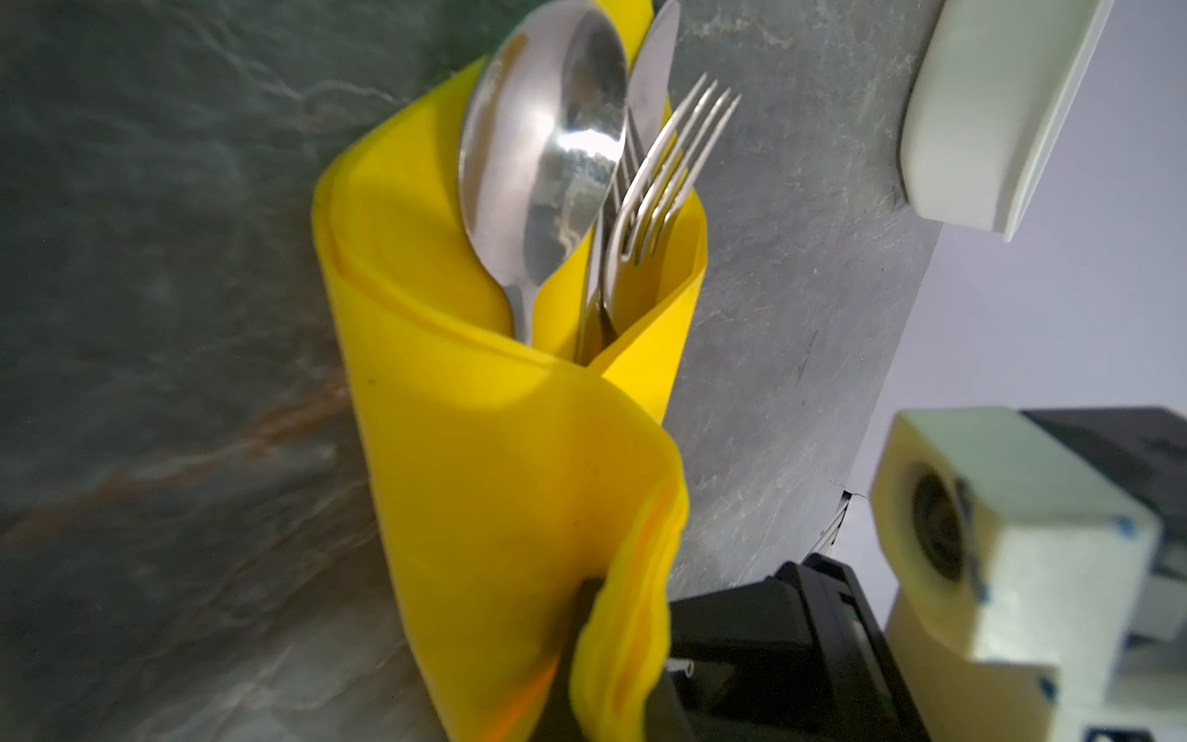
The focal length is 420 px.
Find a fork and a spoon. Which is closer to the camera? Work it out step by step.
Fork: pixel (668, 167), depth ~ 11.2 cm
Spoon: pixel (546, 147), depth ~ 7.7 cm
Depths: 7.7 < 11.2
Answer: spoon
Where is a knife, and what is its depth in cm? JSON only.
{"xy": [656, 70], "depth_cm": 9.9}
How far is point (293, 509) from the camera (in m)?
0.073
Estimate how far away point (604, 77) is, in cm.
7.9
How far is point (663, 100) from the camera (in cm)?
10.3
